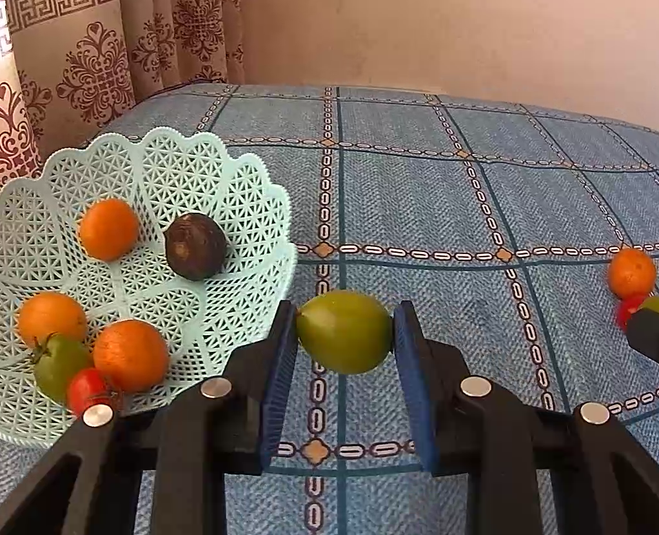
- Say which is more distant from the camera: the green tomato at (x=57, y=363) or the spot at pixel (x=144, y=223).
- Comparing the spot at pixel (x=144, y=223) and the green tomato at (x=57, y=363), the more distant object is the spot at pixel (x=144, y=223).
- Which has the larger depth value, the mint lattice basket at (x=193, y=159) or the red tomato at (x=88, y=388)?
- When the mint lattice basket at (x=193, y=159) and the red tomato at (x=88, y=388) are compared by camera distance, the farther is the mint lattice basket.
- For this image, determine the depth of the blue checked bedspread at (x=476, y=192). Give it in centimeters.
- The estimated depth of the blue checked bedspread at (x=476, y=192) from the camera is 31 cm.
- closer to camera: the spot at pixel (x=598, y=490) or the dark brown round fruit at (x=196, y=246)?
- Weighing the spot at pixel (x=598, y=490) against the dark brown round fruit at (x=196, y=246) for camera distance, the nearer is the spot at pixel (x=598, y=490).
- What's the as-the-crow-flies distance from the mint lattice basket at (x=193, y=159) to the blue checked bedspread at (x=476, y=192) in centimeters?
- The mint lattice basket at (x=193, y=159) and the blue checked bedspread at (x=476, y=192) are 22 cm apart.
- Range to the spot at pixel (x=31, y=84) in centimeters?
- Relative to the camera, the spot at pixel (x=31, y=84) sits at a depth of 34 cm.
